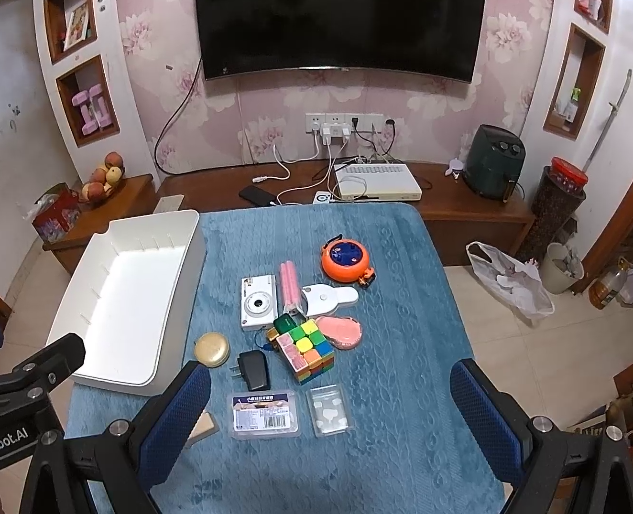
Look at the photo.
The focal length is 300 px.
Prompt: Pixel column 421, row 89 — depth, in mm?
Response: 1048 millimeters

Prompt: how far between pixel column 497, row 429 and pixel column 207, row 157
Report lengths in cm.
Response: 142 centimeters

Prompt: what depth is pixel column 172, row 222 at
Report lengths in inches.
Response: 19 inches

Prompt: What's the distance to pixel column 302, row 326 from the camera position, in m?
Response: 0.37 meters

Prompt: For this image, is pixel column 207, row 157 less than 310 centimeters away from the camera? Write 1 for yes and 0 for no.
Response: 1

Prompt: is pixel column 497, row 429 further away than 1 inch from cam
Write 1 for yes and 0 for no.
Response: 1

